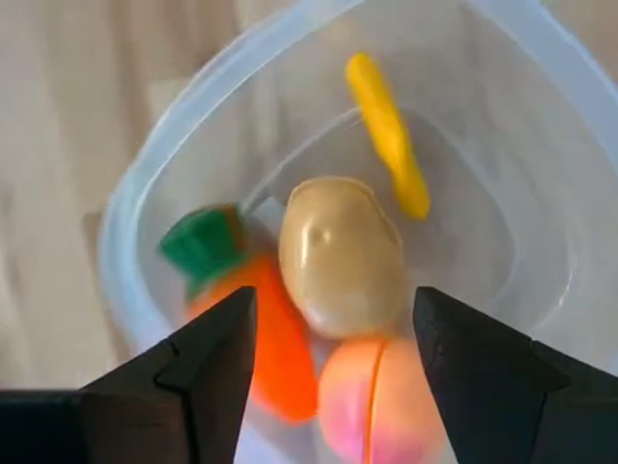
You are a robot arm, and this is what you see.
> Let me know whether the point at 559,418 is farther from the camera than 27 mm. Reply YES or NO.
YES
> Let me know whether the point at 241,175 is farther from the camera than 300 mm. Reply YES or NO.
NO
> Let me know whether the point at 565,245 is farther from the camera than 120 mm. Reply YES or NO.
YES
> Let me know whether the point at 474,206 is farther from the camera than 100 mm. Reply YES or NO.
YES
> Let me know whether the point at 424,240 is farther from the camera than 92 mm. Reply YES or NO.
YES
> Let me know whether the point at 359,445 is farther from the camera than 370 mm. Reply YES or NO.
NO
